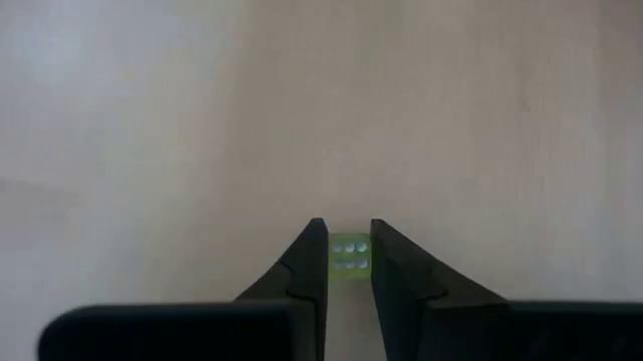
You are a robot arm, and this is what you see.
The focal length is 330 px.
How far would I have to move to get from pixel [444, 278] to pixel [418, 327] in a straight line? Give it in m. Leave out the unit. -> 0.011
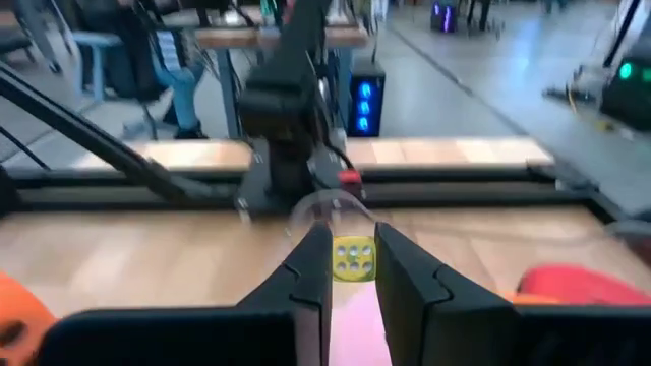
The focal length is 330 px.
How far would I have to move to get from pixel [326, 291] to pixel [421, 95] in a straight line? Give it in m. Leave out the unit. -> 3.275
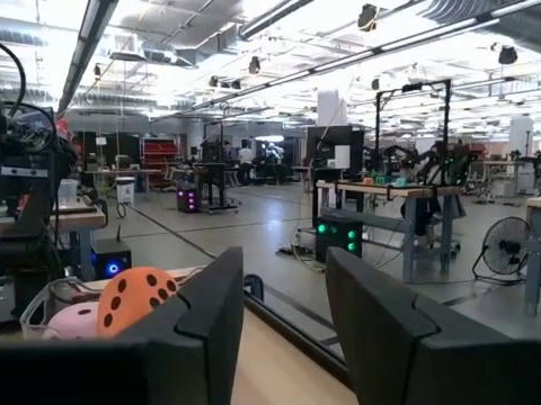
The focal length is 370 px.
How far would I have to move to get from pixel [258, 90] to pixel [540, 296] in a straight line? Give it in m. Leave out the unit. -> 4.465
